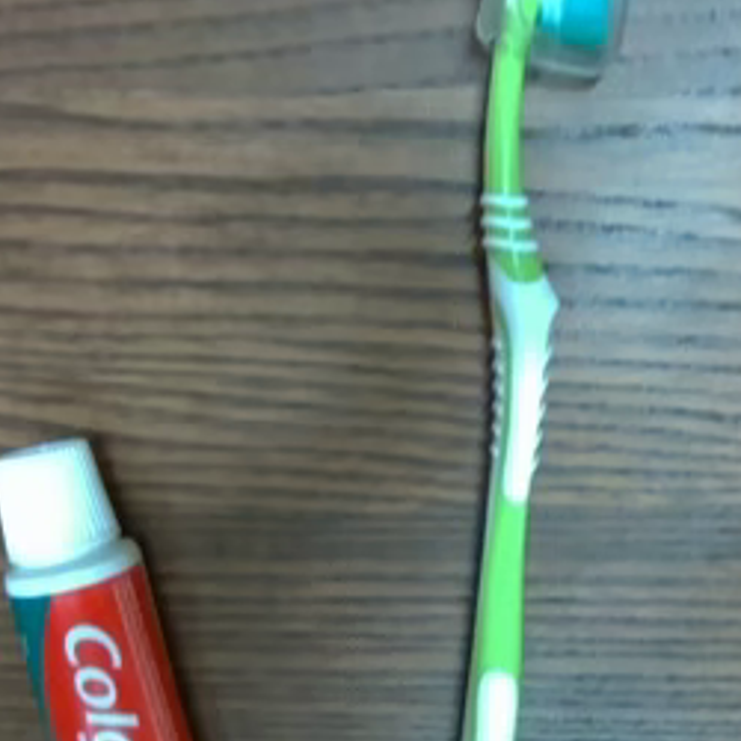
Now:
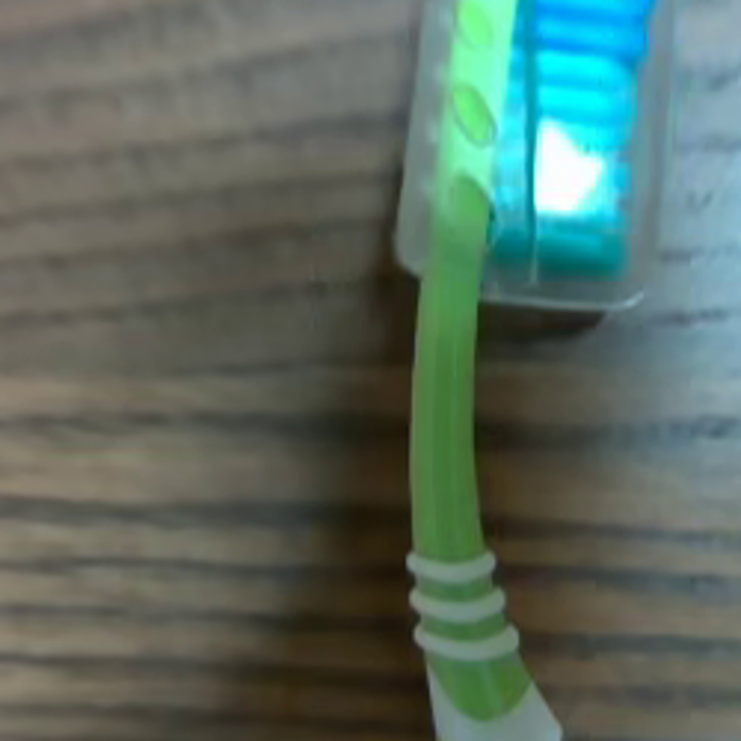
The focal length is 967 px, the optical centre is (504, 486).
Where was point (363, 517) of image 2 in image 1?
[405, 186]
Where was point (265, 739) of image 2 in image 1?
[343, 334]
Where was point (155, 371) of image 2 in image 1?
[277, 93]
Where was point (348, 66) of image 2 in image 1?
out of view
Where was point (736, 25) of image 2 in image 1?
out of view
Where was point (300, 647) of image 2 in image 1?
[367, 272]
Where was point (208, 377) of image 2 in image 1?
[311, 97]
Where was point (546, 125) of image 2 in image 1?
out of view
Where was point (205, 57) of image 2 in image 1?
out of view
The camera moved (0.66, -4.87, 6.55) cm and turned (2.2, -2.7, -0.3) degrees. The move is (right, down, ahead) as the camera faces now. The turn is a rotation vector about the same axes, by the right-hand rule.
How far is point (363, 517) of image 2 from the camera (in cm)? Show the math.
Match in image 1: (405, 186)
Lens distortion: small
With the camera's turn undone = (405, 186) rotated by (-2.2, 2.7, 0.3) degrees = (453, 227)
Parallax in y = 227 - 517 = -290 px
Pixels from centre = 227 - 486 = -259 px
Depth = (focal length × move down - pixels from centre × move ahead) / parallax = (967 × (-4.87) - (-259) × 6.55) / (-290) = (-4709.29 - (-1696.45)) / (-290) = -3012.84 / (-290) = 10.4 cm
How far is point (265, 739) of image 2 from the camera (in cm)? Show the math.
Match in image 1: (343, 334)
Lens distortion: small
With the camera's turn undone = (343, 334) rotated by (-2.2, 2.7, 0.3) degrees = (391, 372)
Parallax in y = 372 - 739 = -367 px
Pixels from centre = 372 - 486 = -114 px
Depth = (focal length × move down - pixels from centre × move ahead) / parallax = (967 × (-4.87) - (-114) × 6.55) / (-367) = (-4709.29 - (-746.7)) / (-367) = -3962.59 / (-367) = 10.8 cm
